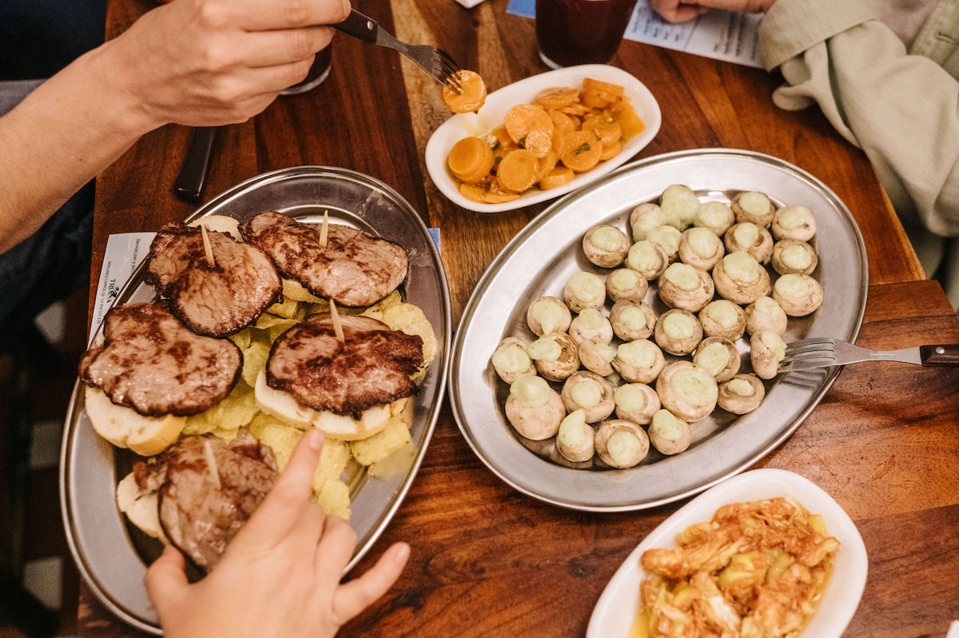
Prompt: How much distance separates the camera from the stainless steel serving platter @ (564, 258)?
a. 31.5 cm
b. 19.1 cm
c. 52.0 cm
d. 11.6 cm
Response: c

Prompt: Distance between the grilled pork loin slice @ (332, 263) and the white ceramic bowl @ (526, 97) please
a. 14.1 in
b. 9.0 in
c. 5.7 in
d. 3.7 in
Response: b

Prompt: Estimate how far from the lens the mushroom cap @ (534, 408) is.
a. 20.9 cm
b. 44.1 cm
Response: b

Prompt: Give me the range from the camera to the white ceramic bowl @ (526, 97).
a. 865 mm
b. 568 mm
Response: b

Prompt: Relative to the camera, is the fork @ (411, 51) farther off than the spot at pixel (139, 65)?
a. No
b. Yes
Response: b

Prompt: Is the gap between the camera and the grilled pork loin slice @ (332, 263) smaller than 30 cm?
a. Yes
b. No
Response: b

